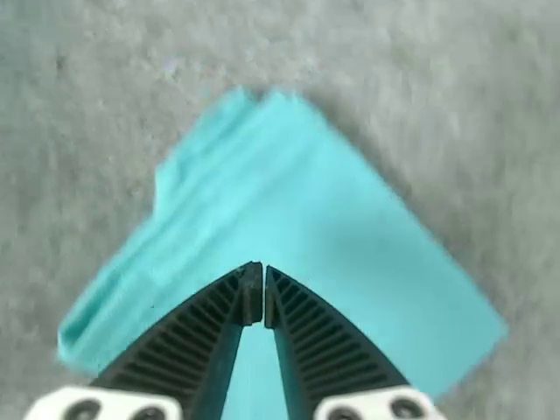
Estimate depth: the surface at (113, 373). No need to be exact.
8 cm
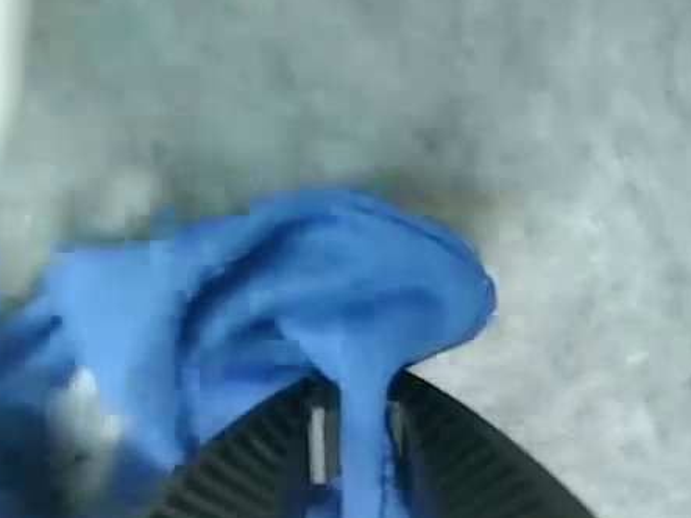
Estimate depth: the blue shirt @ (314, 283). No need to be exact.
11 cm
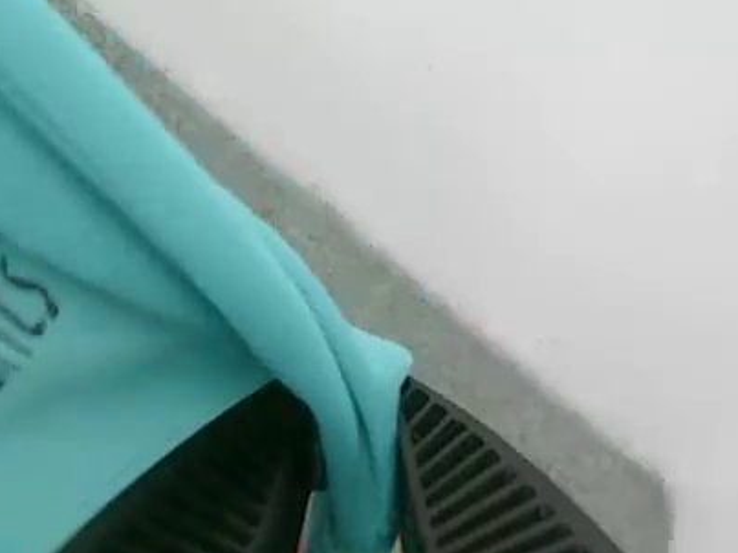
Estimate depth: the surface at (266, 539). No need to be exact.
10 cm
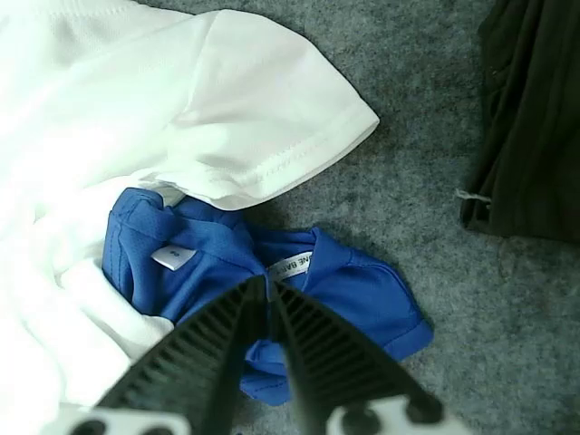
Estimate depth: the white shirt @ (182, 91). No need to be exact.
20 cm
